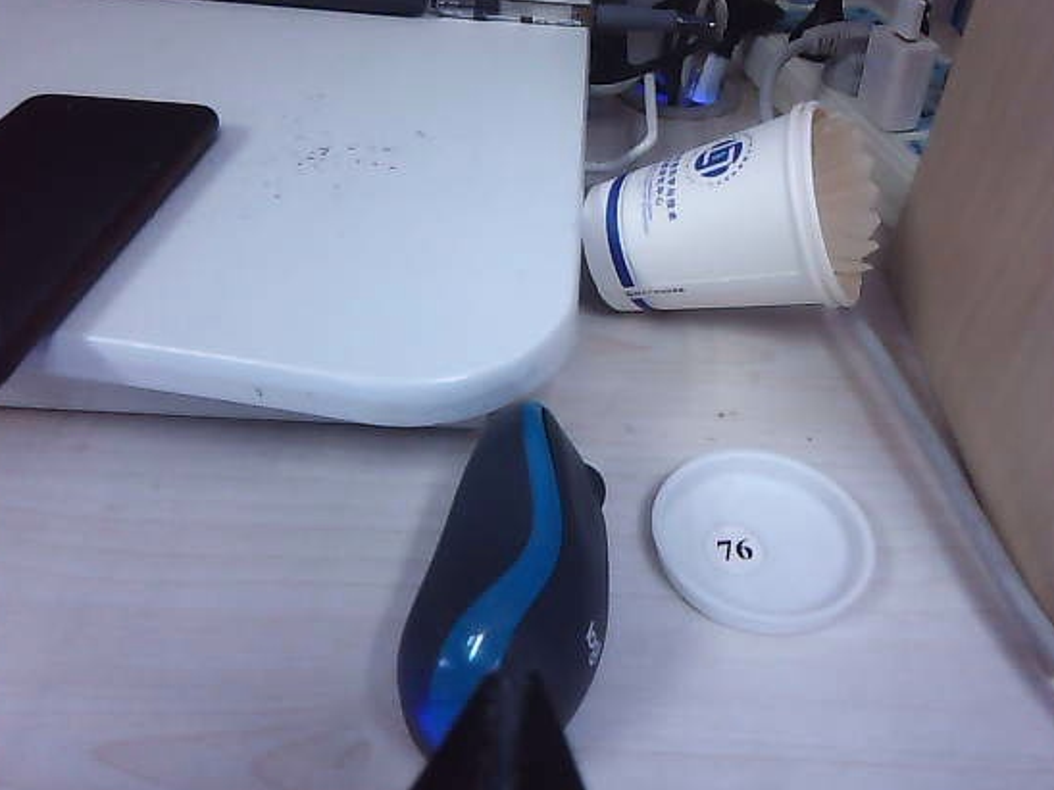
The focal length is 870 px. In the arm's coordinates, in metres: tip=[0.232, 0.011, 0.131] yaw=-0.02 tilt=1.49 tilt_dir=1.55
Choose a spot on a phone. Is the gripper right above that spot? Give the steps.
Phone: pixel (62, 212)
Where the gripper would land: below the image
Gap right in the image ~ -0.163 m
Gap up in the image ~ 0.189 m
Image right, in the arm's axes = (cos(yaw), sin(yaw)) = (cos(-0.02), sin(-0.02)) = (1.000, -0.020)
Image up, in the arm's axes = (-sin(yaw), cos(yaw)) = (0.020, 1.000)
Move = gap right * image right + gap up * image up = -0.163 * (1.000, -0.020) + 0.189 * (0.020, 1.000) = (-0.159, 0.192) m
Target = tip + move = (0.232, 0.011) + (-0.159, 0.192) = (0.073, 0.203) m
Distance to move = sqrt((-0.159)**2 + 0.192**2) = 0.249 m
Lined up (within 0.02 m)? 0.249 >= 0.02, so no
